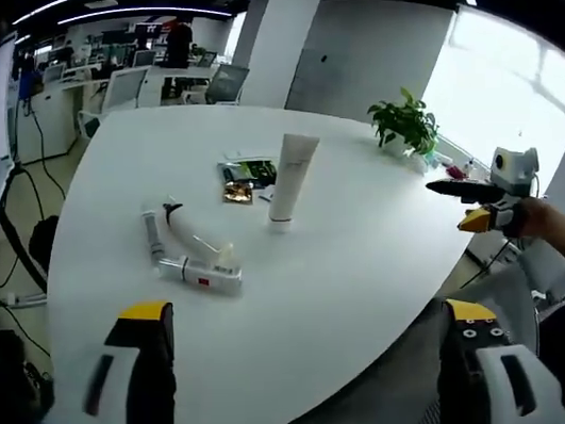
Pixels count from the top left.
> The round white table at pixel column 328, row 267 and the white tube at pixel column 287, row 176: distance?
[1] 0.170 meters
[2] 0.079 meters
1
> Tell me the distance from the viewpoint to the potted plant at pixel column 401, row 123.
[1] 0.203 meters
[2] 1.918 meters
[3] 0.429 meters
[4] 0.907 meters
4
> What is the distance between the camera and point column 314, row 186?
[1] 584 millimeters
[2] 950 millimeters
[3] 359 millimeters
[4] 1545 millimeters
1
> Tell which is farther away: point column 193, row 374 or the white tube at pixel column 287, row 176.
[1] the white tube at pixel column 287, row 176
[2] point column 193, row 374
1
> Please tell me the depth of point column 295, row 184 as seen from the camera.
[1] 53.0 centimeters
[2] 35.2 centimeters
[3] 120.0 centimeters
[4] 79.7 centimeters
2
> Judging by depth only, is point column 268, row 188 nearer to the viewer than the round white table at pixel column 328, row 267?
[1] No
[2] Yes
1
